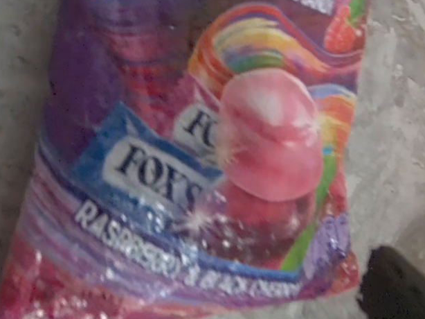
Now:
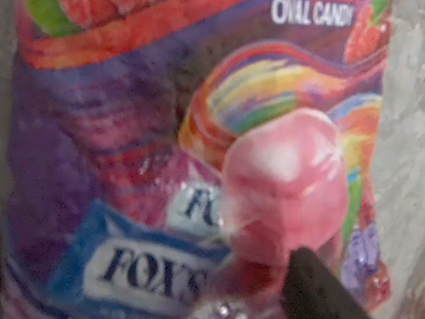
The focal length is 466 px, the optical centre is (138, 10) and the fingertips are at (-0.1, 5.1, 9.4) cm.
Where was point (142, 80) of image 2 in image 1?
[164, 12]
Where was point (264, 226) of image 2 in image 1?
[250, 157]
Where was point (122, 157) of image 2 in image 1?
[143, 70]
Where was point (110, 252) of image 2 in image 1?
[127, 148]
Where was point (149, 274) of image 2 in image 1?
[156, 175]
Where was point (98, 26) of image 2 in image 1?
out of view
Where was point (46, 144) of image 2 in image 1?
[85, 51]
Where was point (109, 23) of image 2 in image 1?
out of view
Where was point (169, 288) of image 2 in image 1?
[170, 192]
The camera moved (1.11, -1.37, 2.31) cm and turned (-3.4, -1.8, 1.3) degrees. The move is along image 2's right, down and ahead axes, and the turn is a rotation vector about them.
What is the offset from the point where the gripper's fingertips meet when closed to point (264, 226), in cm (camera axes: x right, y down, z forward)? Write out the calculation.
Match in image 1: (250, 157)
Lens distortion: small
Without the rotation = (250, 157) rotated by (3.4, 1.8, -1.3) degrees = (267, 125)
Parallax in y = 125 - 226 = -101 px
Pixels from centre = 125 - 10 = 115 px
Depth = (focal length * move down - pixels from centre * move ahead) / parallax = (466 * (-1.37) - 115 * 2.31) / (-101) = (-638.42 - 265.65) / (-101) = -904.07 / (-101) = 9.0 cm
Right of the camera ~ 2.4 cm
Down from the camera ~ 3.9 cm
Offset = (right, down, depth) - fingertips = (2.4, 3.9, 9.0) - (-0.1, 5.1, 9.4) = (2.5, -1.2, -0.4) cm
If I closed now, would that point be between the fingertips? maybe
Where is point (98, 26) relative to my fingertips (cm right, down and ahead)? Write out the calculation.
Match in image 1: out of view, so can't triangulate
Depth by eye ~ 7.8 cm
Right of the camera = (x - centre x) * depth / focal length = (98 - 138) * 7.8 / 466 = -0.7 cm
Down from the camera = (y - centre y) * depth / focal length = (26 - 10) * 7.8 / 466 = 0.3 cm
Offset = (right, down, depth) - fingertips = (-0.7, 0.3, 7.8) - (-0.1, 5.1, 9.4) = (-0.6, -4.8, -1.6) cm
If I closed now, would that point be between the fingertips? no
